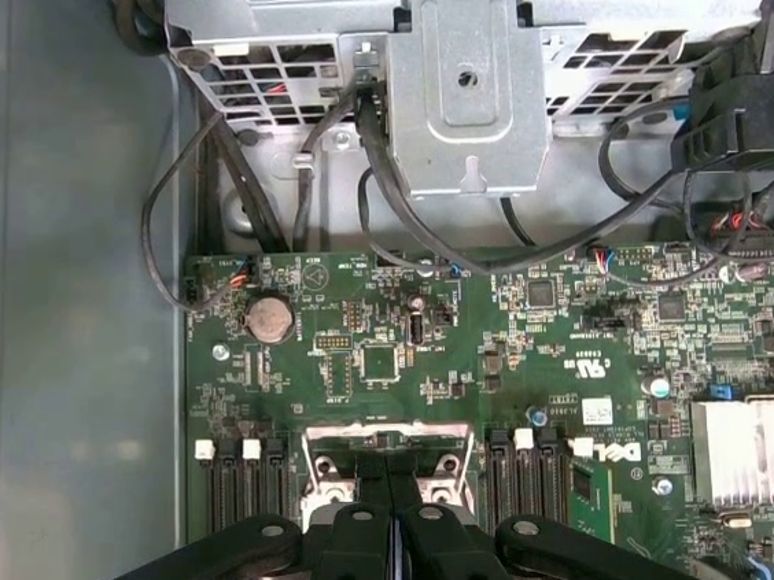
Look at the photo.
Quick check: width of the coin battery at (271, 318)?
2.1 cm
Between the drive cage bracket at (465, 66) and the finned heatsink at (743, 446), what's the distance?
19.9 cm
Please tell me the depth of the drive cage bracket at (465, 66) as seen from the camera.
17.1 cm
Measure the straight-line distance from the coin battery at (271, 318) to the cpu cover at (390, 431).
7.3 cm
